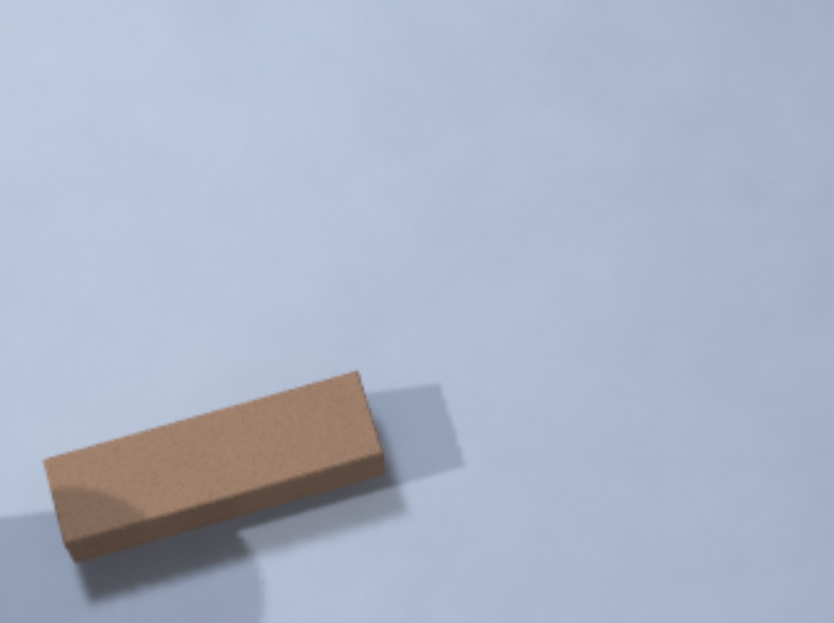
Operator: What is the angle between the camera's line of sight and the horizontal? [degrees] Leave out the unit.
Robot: 68
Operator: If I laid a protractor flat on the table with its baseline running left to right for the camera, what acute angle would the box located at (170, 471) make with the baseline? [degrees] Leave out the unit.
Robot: 17
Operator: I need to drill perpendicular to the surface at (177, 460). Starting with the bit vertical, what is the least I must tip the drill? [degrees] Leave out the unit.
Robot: 0
